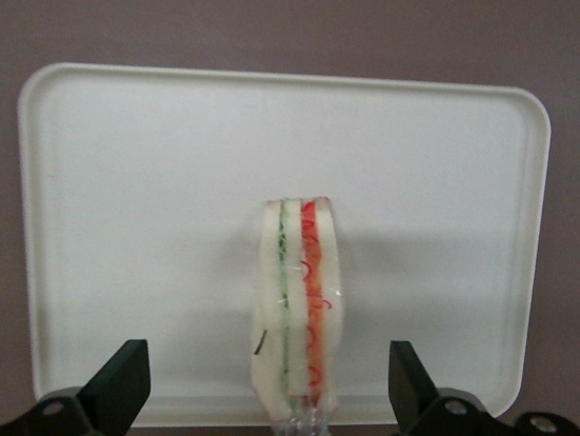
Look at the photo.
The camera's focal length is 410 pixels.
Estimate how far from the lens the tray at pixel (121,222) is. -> About 30.3 centimetres.
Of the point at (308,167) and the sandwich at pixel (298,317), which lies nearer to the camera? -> I'd say the sandwich at pixel (298,317).
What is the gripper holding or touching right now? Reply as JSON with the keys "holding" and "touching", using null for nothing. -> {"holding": null, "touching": null}
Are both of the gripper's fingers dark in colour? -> Yes, both are black
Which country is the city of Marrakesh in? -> Morocco
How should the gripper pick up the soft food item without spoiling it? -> Gently, with a light squeeze
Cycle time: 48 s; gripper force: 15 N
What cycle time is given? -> 48 s
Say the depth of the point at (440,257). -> 31.8 centimetres.
